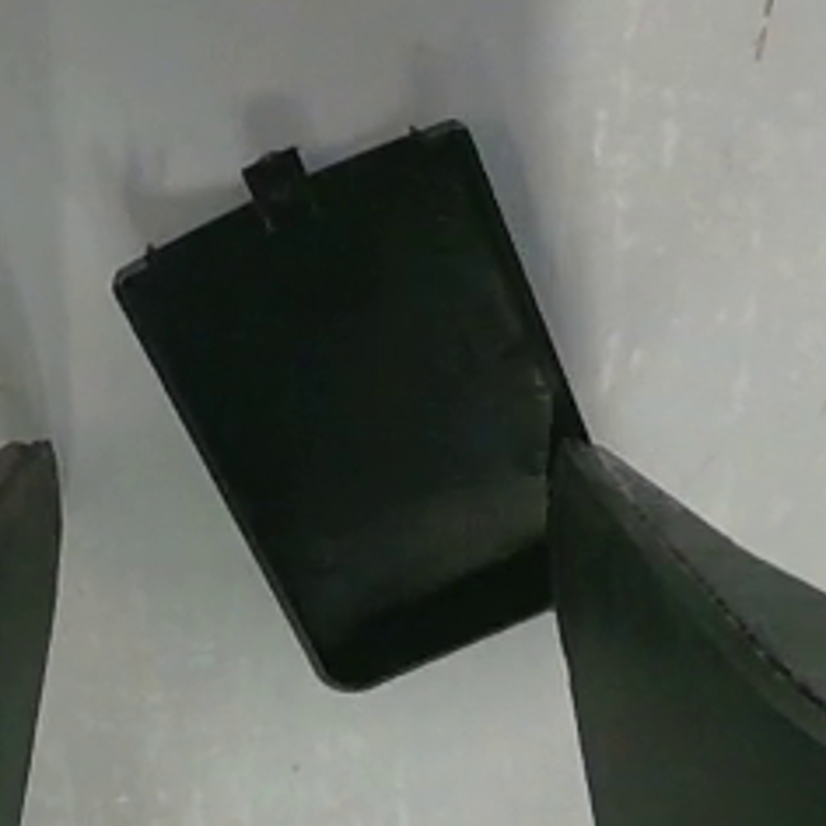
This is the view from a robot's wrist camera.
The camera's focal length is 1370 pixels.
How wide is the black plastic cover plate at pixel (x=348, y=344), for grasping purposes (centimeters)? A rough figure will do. Close to 4cm.
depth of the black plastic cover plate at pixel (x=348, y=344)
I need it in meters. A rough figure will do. Depth: 0.15m.
